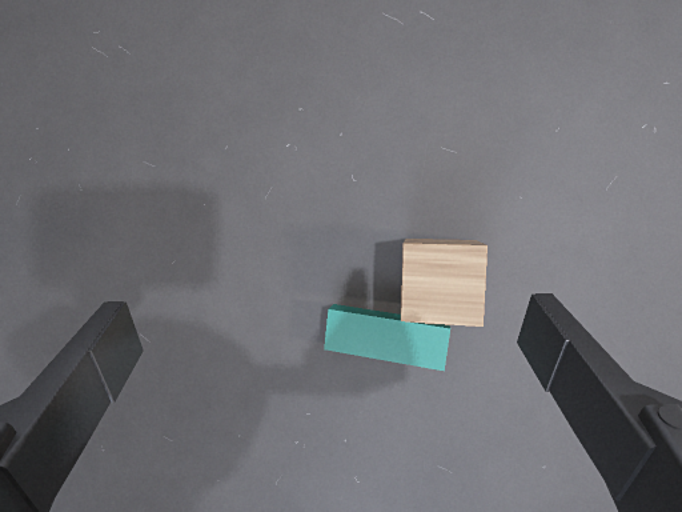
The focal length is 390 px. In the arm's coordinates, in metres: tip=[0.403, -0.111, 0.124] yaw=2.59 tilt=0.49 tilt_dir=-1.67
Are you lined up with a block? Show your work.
Block: pixel (444, 282)
Going straight down, the gripper lands at: (384, 259)
Gap right in the image ≈ 0.035 m
Gap up in the image ≈ -0.008 m
Image right, in the arm's axes = (cos(yaw), sin(yaw)) = (cos(2.59), sin(2.59)) = (-0.852, 0.524)
Image up, in the arm's axes = (-sin(yaw), cos(yaw)) = (-0.524, -0.852)
Move = gap right · image right + gap up · image up = 0.035 · (-0.852, 0.524) + (-0.008) · (-0.524, -0.852) = (-0.026, 0.025) m
Goal = tip + move = (0.403, -0.111) + (-0.026, 0.025) = (0.377, -0.086) m
Distance to move = √((-0.026)² + 0.025²) = 0.036 m
Lined up (within 0.02 m)? 0.036 ≥ 0.02, so no
